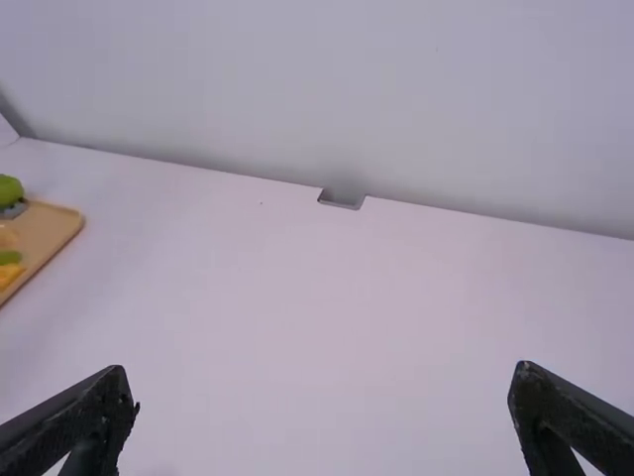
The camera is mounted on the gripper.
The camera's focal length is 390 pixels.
Guess how far point (426, 445) is from the lens. (Unit: cm) Return JSON.

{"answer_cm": 32.5}

Guess how far point (355, 389) is from the lens. (Unit: cm) Return JSON.

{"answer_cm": 36.6}

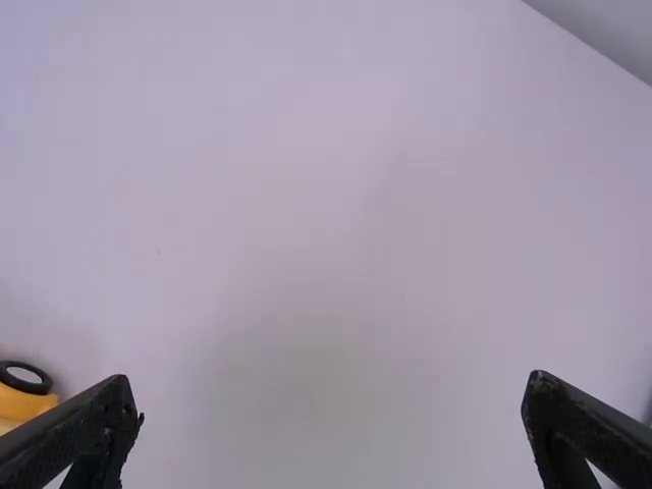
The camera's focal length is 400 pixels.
Guess how far point (562, 403) is from the lens. (Unit: cm) Return JSON.

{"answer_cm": 7.9}

Guess how far point (262, 338) is from the lens. (Unit: cm) Return JSON.

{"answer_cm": 22.6}

